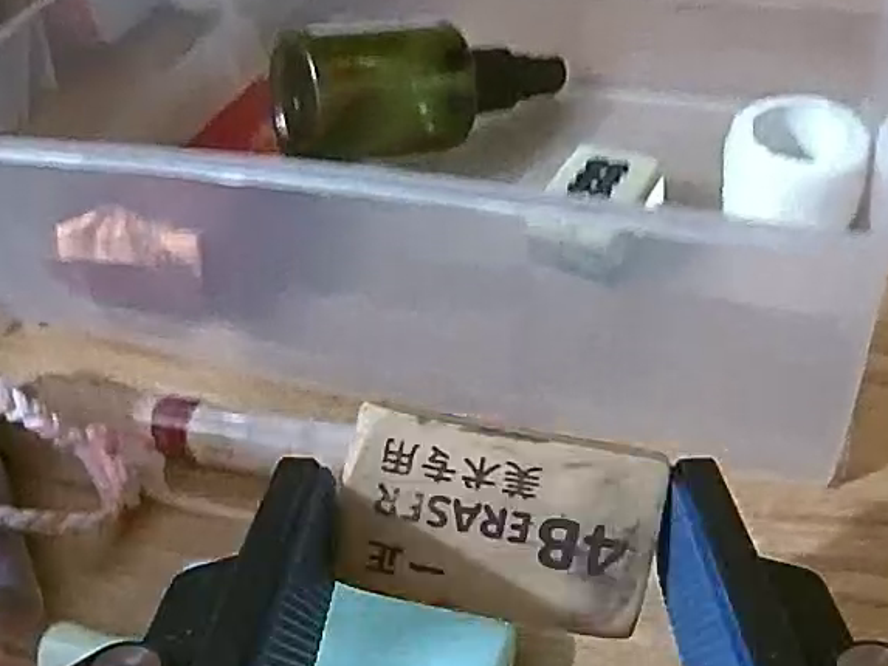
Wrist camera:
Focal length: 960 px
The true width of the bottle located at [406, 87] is 1.5 inches.
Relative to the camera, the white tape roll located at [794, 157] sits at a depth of 10.0 inches.
